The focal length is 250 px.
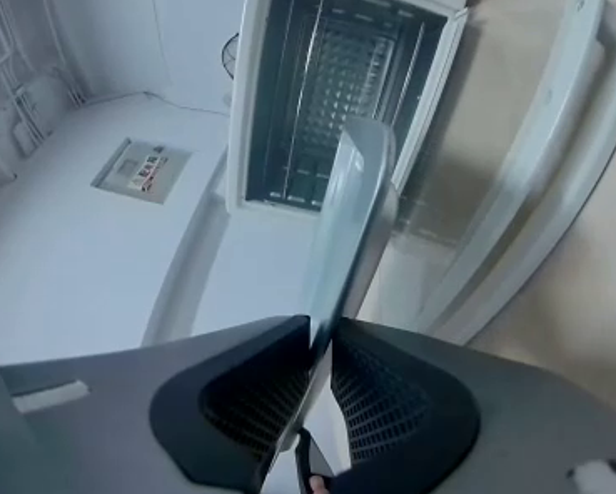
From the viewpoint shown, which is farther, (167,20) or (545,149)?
(167,20)

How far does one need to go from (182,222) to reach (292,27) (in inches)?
47.40

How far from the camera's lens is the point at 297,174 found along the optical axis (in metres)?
0.37

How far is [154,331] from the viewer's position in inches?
43.99

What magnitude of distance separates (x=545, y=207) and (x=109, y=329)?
1.43 metres

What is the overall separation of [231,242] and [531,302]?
4.632 ft

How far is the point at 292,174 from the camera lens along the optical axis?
0.37 meters

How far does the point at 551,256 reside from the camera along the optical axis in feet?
0.40

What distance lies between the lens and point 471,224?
20.1cm

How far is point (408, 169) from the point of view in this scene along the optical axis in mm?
301

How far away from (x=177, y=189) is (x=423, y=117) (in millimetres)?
1409

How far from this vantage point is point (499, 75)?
0.16 m

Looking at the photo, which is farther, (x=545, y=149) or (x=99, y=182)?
(x=99, y=182)

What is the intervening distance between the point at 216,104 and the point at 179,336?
1.53 m

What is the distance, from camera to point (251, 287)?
1.33 m

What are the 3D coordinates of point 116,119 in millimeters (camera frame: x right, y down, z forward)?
(-1482, -893, 1514)

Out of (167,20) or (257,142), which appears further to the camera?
(167,20)

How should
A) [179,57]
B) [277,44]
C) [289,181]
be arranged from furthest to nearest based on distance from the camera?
[179,57], [289,181], [277,44]

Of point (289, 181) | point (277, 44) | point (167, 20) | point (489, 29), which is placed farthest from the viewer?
point (167, 20)

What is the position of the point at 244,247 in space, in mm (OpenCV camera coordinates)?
(-356, 9, 1420)

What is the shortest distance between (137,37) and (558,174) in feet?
7.11

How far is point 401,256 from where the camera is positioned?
1.152ft

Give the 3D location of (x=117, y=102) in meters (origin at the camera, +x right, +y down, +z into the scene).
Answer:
(-1.580, -1.089, 1.580)
